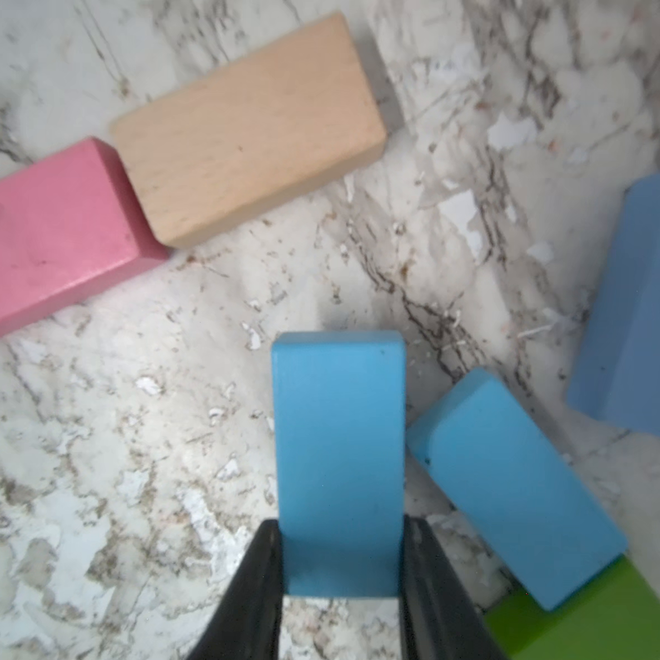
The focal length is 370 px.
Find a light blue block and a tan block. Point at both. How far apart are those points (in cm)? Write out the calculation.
Light blue block: at (337, 371), depth ~ 8.1 cm
Tan block: at (270, 128), depth ~ 8.8 cm
Difference in the image plane ~ 5.5 cm
Depth difference = 8.8 - 8.1 = 0.7 cm
Distance = sqrt(difference in the image plane**2 + depth difference**2) = sqrt(5.5**2 + 0.7**2) = 5.5 cm
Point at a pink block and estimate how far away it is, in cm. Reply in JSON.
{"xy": [48, 237], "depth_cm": 8.9}
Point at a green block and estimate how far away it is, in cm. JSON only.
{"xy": [611, 626], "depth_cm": 10.1}
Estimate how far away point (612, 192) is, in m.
0.10
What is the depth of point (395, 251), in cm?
10.5
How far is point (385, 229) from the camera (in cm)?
10.4
